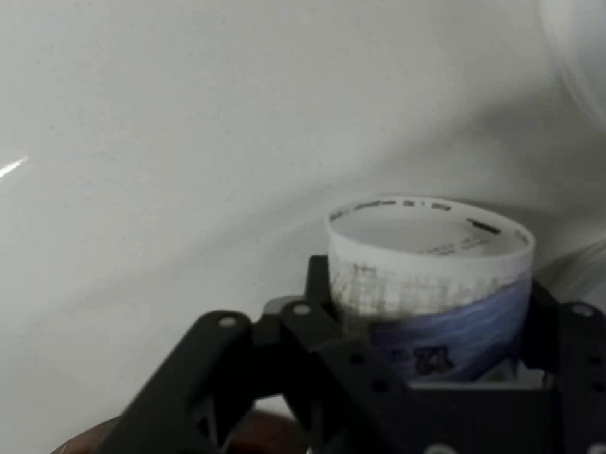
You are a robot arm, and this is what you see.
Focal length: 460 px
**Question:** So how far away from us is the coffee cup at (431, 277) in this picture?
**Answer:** around 11.9 centimeters

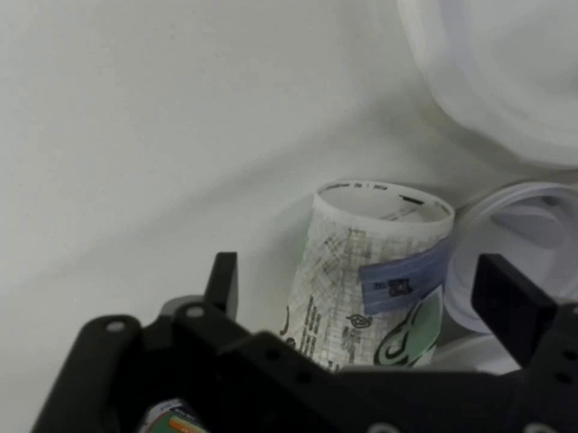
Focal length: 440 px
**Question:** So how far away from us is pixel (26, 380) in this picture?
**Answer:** around 24.8 centimeters

